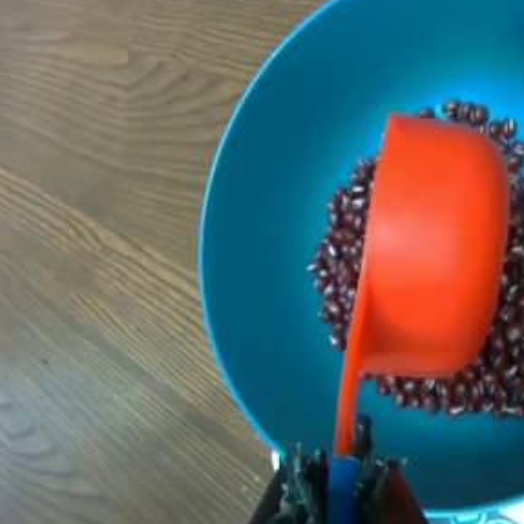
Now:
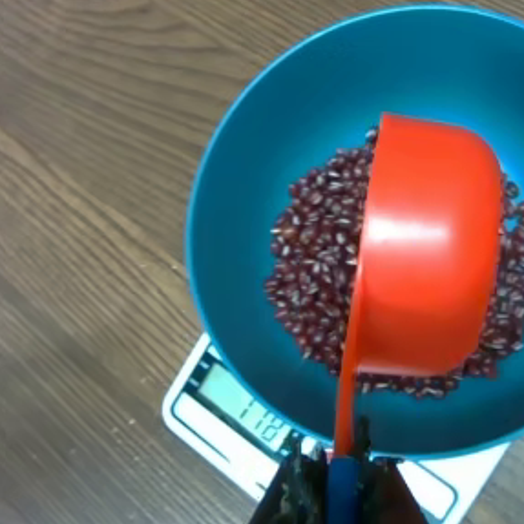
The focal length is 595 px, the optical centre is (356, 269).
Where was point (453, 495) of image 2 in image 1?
out of view
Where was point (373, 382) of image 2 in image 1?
[447, 407]
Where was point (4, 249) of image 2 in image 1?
[127, 334]
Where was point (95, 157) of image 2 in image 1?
[176, 230]
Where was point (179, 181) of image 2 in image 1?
hidden
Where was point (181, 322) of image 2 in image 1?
hidden
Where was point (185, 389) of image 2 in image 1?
hidden
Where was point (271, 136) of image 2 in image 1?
[274, 172]
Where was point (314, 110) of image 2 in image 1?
[314, 129]
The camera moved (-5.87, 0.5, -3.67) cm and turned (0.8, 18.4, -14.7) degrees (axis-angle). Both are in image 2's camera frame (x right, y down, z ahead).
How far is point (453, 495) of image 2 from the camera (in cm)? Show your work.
In image 1: out of view, so can't triangulate
Estimated depth: about 26.3 cm
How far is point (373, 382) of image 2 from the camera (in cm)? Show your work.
In image 1: (447, 407)
Lens distortion: small
Corrected for the turn = (447, 407) rotated by (-0.8, -18.4, 14.7) degrees = (216, 412)
Parallax in x = 216 - 373 = -157 px
Pixels from centre = 216 - 356 = -140 px
Depth = (focal length * move right - pixels from centre * move ahead) / parallax = (595 * (-5.87) - (-140) * (-3.67)) / (-157) = (-3492.65 - 513.8) / (-157) = -4006.45 / (-157) = 25.5 cm
